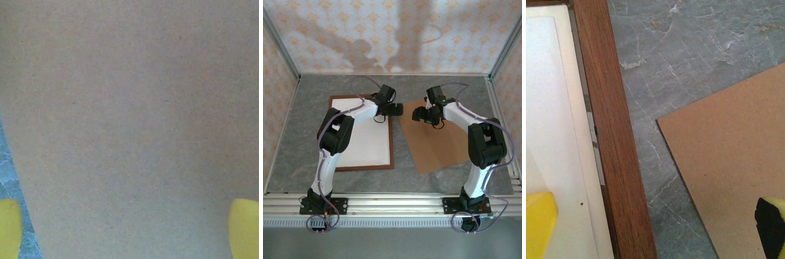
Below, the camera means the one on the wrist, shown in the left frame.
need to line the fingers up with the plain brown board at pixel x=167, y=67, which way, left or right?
Right
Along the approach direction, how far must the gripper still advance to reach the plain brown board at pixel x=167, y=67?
6.1 cm
